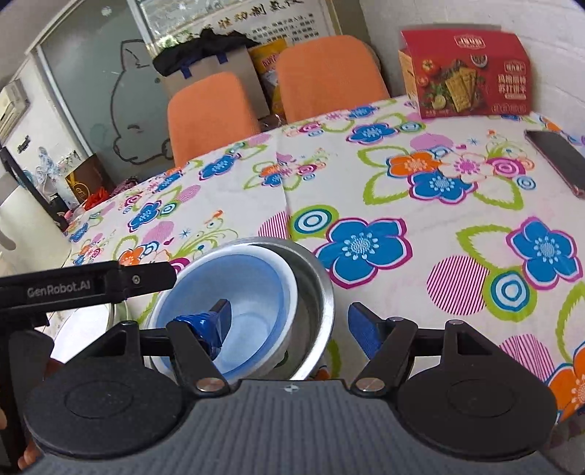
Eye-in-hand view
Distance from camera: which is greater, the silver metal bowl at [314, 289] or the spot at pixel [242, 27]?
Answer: the spot at pixel [242, 27]
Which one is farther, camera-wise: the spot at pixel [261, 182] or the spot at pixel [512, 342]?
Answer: the spot at pixel [261, 182]
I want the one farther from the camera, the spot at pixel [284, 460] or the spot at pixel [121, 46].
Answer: the spot at pixel [121, 46]
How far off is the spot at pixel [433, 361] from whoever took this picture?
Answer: 13.5 centimetres
